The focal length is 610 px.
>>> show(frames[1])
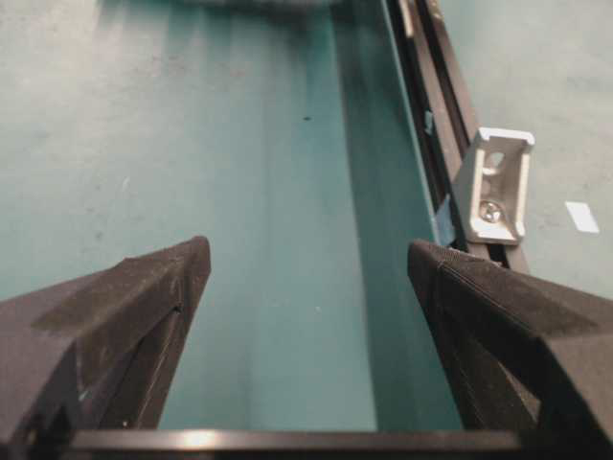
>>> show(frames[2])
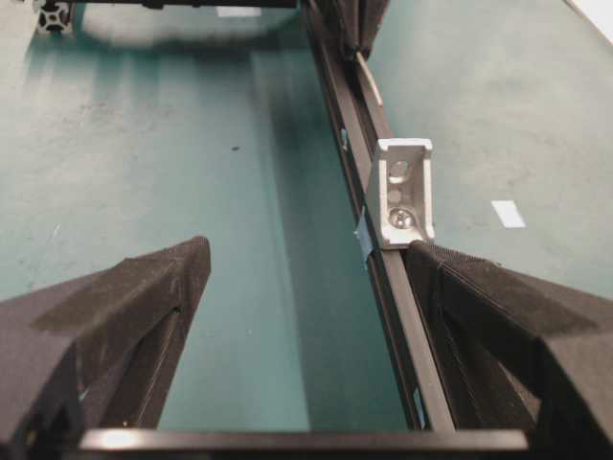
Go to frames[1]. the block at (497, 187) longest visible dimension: 0.04 meters
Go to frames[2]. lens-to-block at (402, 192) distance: 0.23 meters
